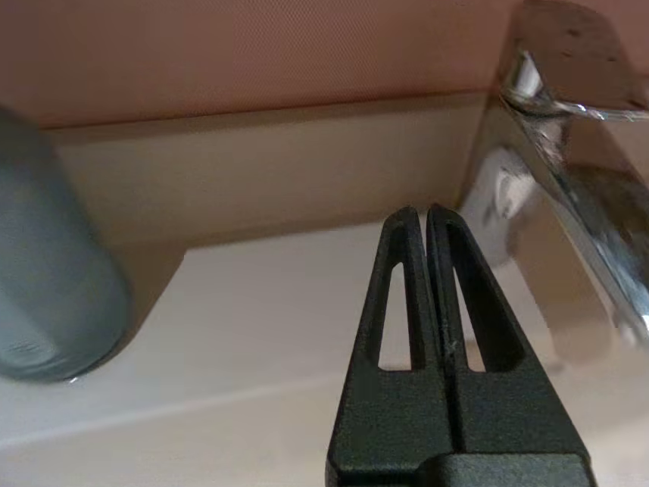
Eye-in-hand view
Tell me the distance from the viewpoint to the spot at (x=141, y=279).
Depth: 337 millimeters.
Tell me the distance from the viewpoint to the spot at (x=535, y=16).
Depth: 196 millimeters.
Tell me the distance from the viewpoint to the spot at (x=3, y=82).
Depth: 258 millimeters.
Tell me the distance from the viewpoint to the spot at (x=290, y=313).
Depth: 319 millimeters.
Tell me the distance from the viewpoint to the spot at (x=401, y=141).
Depth: 319 millimeters.
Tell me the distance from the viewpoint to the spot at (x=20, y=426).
Depth: 281 millimeters.
